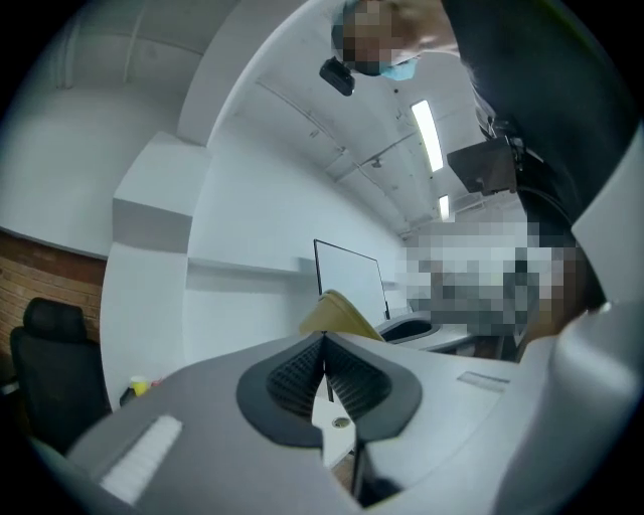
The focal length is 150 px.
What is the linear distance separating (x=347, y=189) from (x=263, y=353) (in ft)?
9.39

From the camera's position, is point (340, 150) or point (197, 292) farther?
point (340, 150)

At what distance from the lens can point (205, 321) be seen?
752mm

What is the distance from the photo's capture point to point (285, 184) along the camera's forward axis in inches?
56.23

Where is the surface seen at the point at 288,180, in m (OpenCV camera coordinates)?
(-0.360, -0.811, 1.485)

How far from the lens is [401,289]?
3467 mm

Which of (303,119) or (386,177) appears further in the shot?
(386,177)

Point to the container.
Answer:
[337,318]

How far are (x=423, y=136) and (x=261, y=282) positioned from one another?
96.18 inches

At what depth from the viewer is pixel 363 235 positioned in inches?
98.02

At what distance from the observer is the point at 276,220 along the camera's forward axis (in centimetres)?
121.2

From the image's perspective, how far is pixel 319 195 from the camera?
1843 millimetres

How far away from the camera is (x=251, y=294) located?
1.02 m

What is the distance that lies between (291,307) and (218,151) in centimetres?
143.2

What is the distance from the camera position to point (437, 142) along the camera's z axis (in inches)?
56.42

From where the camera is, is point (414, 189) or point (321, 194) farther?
point (414, 189)

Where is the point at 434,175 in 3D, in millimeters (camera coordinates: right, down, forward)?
(2415, -1772, 2623)

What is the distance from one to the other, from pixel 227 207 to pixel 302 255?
698 millimetres
